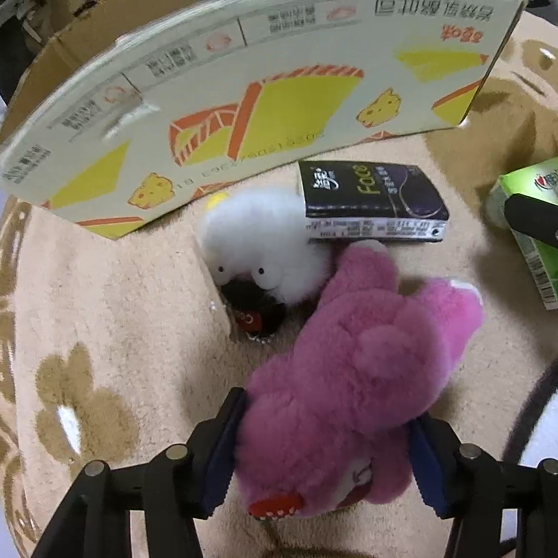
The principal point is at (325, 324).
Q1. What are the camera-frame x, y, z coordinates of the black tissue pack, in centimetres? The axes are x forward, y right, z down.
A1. (11.5, 2.0, -4.7)

